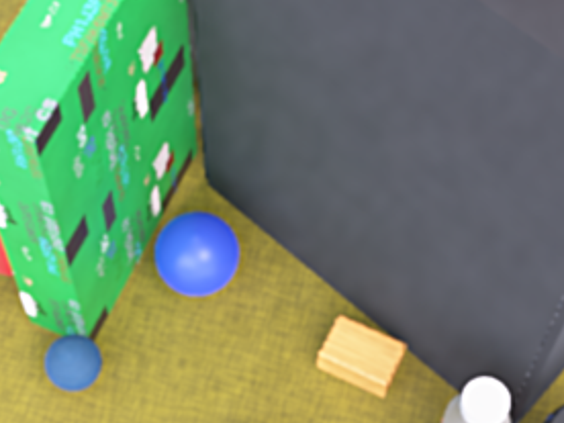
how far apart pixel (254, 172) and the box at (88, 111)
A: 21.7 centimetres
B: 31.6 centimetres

A

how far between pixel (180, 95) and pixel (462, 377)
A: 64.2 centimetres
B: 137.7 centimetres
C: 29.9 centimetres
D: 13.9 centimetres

C

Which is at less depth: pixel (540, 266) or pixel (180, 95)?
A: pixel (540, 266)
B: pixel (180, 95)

A

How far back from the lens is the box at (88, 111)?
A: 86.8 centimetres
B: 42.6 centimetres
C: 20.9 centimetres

A

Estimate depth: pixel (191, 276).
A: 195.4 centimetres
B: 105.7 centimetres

B

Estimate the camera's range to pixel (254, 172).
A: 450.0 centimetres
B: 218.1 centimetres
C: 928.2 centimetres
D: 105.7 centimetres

D

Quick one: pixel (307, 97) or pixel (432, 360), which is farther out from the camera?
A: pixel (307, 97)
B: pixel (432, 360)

B

